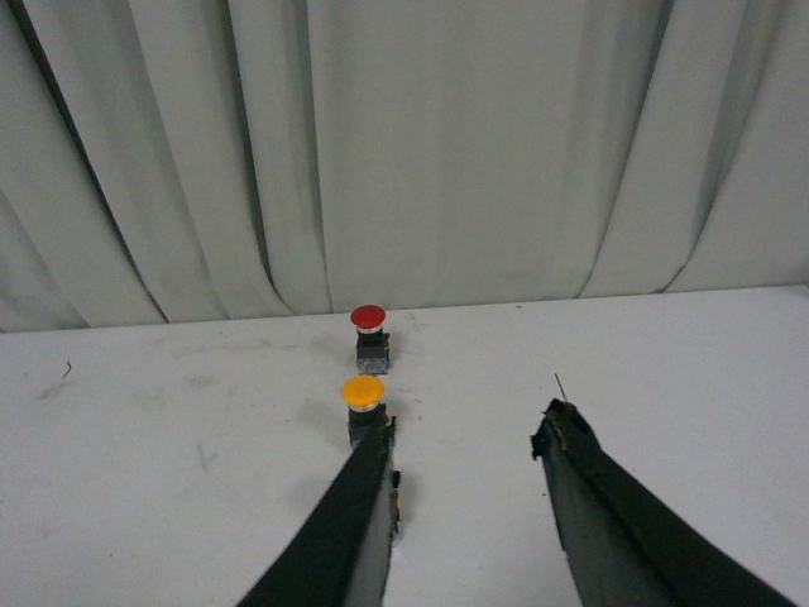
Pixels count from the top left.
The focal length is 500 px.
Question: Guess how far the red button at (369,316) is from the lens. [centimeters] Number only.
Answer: 54.9

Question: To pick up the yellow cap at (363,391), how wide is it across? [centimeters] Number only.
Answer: 3.5

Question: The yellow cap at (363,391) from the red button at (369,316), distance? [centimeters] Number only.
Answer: 12.0

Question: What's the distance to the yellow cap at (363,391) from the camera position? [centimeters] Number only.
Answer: 44.8

